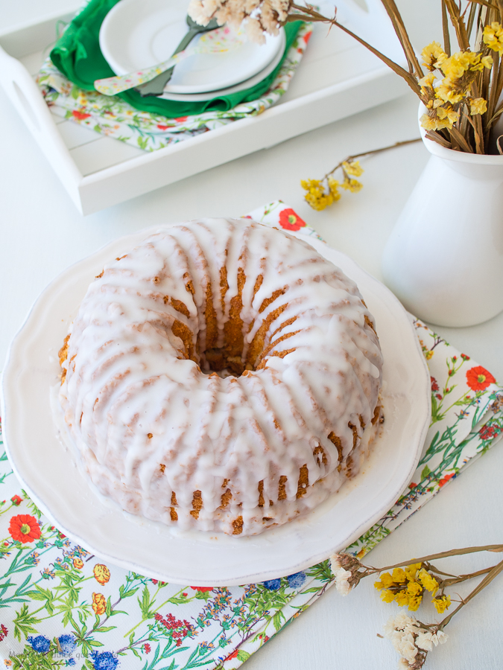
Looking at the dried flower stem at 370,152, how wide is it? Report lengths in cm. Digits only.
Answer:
0.4
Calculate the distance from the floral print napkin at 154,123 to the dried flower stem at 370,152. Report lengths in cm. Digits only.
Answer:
21.6
